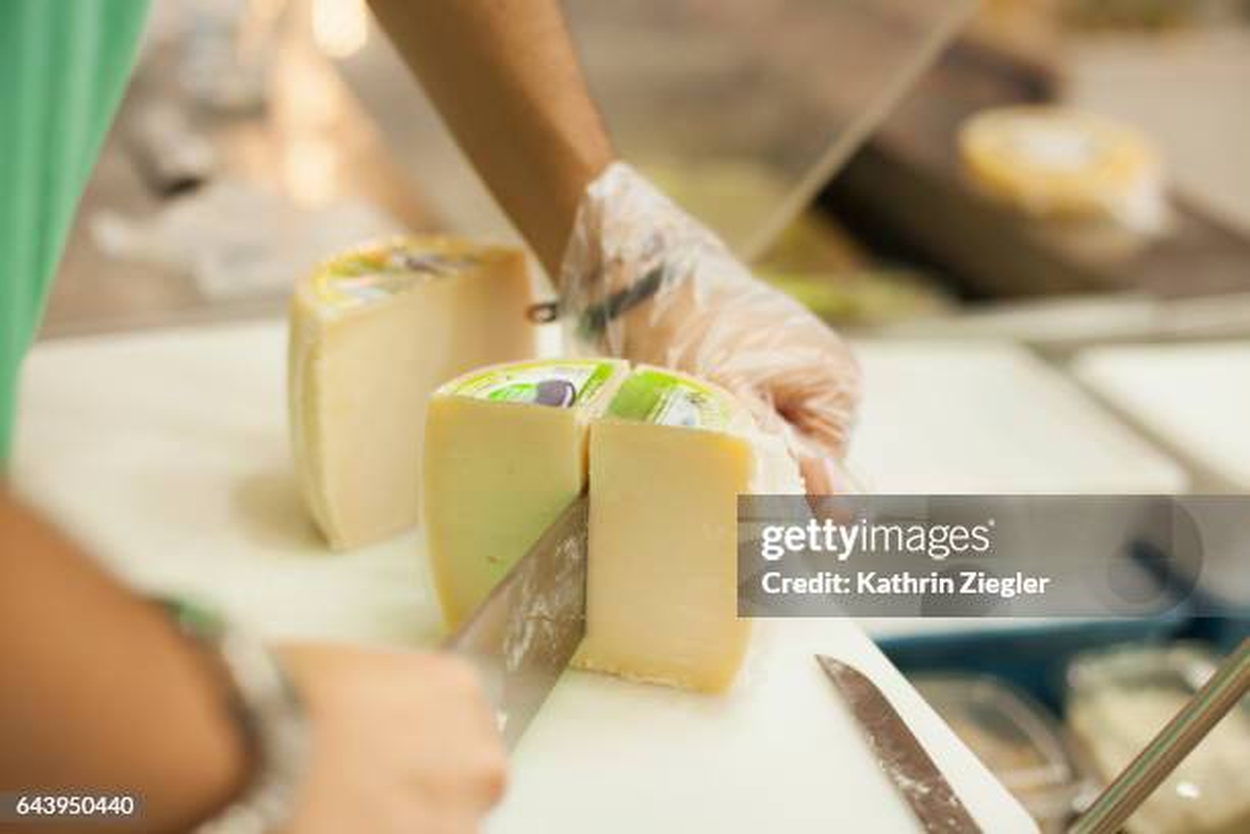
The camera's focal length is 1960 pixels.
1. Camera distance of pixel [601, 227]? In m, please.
0.980 metres or so.
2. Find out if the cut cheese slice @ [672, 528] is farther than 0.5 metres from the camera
Yes
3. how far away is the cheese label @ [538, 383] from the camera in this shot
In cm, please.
That's 87.7 centimetres.
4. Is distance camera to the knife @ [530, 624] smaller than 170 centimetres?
Yes
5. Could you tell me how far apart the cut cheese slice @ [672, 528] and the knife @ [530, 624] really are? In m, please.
The distance is about 0.078 metres.
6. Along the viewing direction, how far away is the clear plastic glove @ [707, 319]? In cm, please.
95.9 centimetres, roughly.
